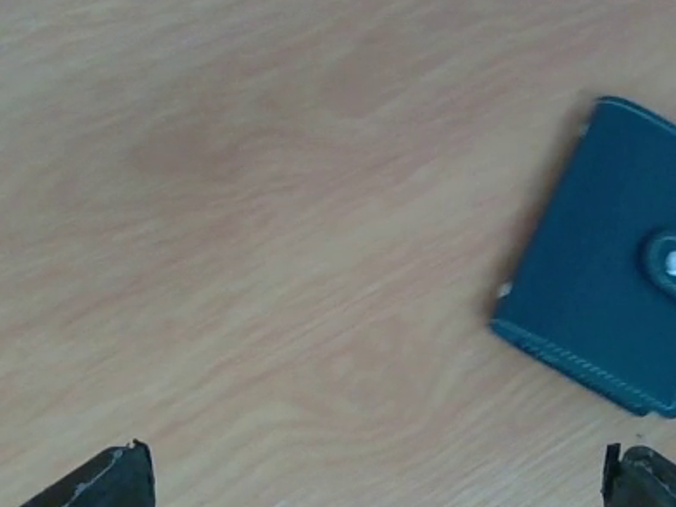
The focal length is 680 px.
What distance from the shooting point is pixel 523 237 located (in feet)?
0.874

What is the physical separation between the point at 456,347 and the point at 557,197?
0.069 meters

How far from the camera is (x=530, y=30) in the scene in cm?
28.1

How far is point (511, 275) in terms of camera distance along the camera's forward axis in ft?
0.865

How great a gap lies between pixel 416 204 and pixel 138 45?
0.126 m

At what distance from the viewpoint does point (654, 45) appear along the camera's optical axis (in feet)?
0.930

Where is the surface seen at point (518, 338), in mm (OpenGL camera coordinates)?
(66, -31, -244)

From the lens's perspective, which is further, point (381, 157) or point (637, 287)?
point (381, 157)

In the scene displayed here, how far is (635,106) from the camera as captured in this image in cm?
25.6

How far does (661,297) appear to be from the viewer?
0.244 metres

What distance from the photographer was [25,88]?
26.5 cm

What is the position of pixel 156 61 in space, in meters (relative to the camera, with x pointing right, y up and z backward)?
(-0.071, 0.075, -0.269)

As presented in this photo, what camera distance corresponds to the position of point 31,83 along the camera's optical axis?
265 millimetres

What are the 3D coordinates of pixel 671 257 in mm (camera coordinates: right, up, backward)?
(122, -2, -242)

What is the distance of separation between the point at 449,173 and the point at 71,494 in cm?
21.2

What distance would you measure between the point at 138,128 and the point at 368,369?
127mm

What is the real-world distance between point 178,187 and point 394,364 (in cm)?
10.6

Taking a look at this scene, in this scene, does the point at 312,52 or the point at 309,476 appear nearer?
the point at 309,476

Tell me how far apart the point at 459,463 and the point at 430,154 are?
11.9 cm

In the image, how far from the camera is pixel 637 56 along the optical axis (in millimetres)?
282
